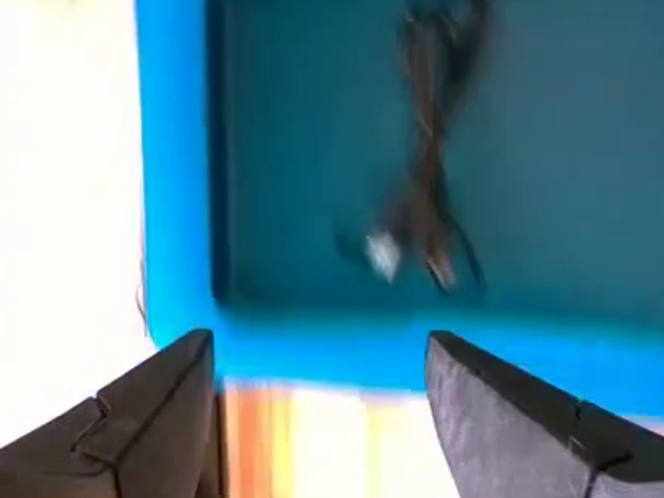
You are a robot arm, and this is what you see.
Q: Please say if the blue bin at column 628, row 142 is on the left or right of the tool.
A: right
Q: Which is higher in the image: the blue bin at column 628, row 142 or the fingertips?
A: the blue bin at column 628, row 142
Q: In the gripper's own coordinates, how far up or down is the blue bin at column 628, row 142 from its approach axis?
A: up 3.2 cm
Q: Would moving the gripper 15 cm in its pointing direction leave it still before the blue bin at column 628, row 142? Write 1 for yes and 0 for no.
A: 0
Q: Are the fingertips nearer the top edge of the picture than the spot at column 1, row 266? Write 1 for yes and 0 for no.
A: 0
